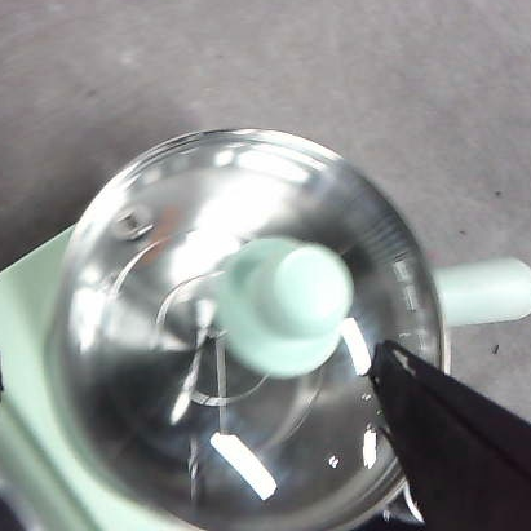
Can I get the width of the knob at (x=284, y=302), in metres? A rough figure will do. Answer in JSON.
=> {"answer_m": 0.04}
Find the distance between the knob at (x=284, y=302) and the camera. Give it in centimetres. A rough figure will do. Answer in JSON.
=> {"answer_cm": 19}
